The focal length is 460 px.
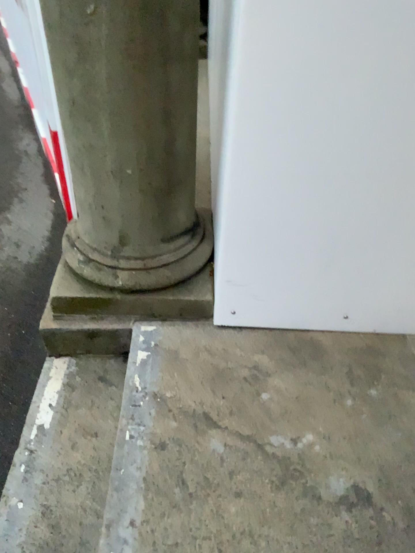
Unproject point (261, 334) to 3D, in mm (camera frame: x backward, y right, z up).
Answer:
(-1594, 192, -224)

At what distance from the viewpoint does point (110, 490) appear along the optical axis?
1.32 m

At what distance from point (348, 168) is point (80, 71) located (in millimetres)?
739

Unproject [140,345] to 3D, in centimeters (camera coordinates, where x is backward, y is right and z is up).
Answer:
(-153, -22, -25)

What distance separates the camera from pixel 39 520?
50.2 inches

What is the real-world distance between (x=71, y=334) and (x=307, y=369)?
0.84 m

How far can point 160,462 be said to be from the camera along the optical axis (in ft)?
4.09

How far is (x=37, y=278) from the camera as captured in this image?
2082 mm

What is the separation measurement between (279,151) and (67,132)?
0.61 meters

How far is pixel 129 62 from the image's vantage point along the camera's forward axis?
3.75 feet

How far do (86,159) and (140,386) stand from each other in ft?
2.33

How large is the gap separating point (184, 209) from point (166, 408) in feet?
2.16

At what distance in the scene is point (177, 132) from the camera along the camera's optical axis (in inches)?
53.3

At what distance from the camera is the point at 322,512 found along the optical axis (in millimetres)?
1166

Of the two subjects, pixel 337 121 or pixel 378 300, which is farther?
pixel 378 300

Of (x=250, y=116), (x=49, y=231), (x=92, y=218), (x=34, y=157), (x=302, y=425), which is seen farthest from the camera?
(x=34, y=157)

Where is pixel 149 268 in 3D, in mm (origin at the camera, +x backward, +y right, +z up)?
(-1559, -196, 9)

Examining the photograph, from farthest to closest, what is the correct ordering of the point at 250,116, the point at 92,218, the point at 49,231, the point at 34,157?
the point at 34,157 → the point at 49,231 → the point at 92,218 → the point at 250,116

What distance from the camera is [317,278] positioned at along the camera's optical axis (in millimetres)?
1479

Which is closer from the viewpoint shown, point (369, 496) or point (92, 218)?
point (369, 496)

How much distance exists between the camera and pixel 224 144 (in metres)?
1.18

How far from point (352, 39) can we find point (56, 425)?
1382 millimetres
